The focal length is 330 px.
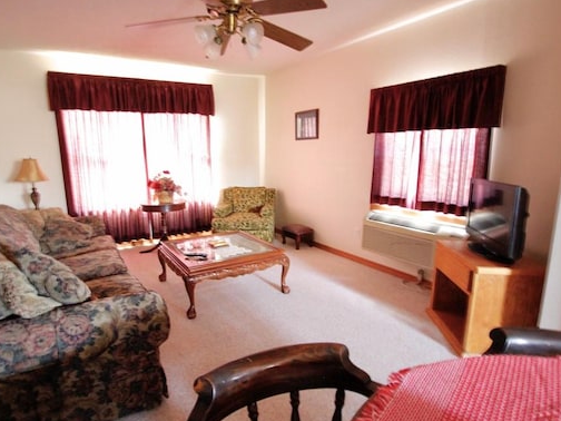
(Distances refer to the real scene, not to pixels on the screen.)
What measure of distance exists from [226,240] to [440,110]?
2322 millimetres

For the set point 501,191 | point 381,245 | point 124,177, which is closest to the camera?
point 501,191

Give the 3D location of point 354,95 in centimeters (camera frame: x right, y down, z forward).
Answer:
(84, -133, 391)

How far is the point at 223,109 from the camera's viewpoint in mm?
5138

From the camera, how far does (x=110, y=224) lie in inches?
173

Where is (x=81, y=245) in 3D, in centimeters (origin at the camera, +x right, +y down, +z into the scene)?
(-194, 34, 303)

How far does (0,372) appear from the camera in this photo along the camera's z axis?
48.8 inches

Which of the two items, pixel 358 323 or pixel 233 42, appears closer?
pixel 358 323

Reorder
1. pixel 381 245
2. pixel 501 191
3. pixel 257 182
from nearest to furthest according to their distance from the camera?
pixel 501 191
pixel 381 245
pixel 257 182

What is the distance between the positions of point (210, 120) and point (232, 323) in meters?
3.45

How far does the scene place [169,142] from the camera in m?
4.69

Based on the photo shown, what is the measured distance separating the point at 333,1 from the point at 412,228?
2123 mm

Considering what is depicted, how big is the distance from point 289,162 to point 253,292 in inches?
98.2

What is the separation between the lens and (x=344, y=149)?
411 centimetres

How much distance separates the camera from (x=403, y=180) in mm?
3483

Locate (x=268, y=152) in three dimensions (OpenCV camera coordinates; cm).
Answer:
(-21, -97, 549)

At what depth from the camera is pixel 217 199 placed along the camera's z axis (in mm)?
5294

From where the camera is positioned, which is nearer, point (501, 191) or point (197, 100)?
point (501, 191)

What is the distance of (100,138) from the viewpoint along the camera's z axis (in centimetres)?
419

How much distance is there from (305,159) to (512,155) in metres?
2.51

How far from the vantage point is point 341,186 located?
422 cm

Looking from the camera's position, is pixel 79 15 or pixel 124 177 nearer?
pixel 79 15

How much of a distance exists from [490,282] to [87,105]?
14.9ft
